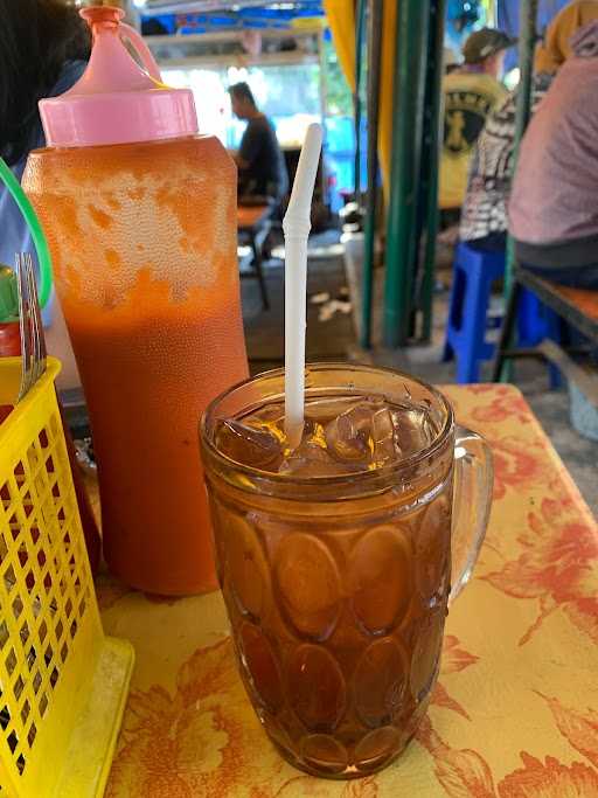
**Question:** Based on this photo, what's the distance between the white straw at pixel x=297, y=282 and the fork at pixel x=29, y=325 (mm)? Number only.
**Answer:** 100

**Question:** Based on this photo, what's the distance between the glass mug at pixel x=345, y=575 and the pink bottle cap at pixel x=117, y=94 (mm)? Number only.
**Answer:** 200

**Question:** Based on this photo, what's the distance between the point at x=49, y=171 and the point at x=178, y=663 (mm)? Number only.
**Answer:** 211

**Question:** Based on this photo, what's the distance between the point at x=377, y=526 and the point at x=329, y=396 (mm)? Number only.
**Answer:** 87

